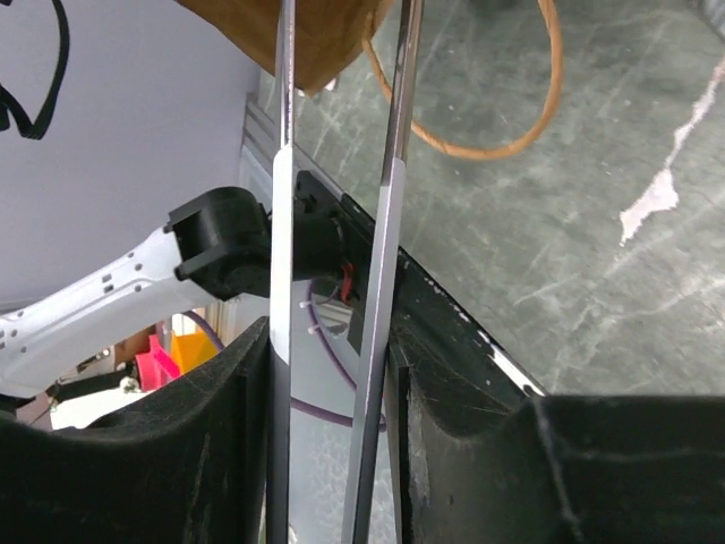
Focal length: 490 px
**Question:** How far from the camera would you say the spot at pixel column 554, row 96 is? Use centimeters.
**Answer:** 26.6 centimeters

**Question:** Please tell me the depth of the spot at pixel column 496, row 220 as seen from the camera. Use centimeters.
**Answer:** 31.4 centimeters

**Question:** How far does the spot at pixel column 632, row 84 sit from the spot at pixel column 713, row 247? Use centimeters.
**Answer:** 8.4 centimeters

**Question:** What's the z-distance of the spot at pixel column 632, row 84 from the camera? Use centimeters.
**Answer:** 23.4 centimeters

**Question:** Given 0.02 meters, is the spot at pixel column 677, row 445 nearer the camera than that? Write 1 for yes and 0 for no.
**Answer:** 0

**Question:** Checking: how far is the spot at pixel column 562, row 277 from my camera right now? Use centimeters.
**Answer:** 27.9 centimeters

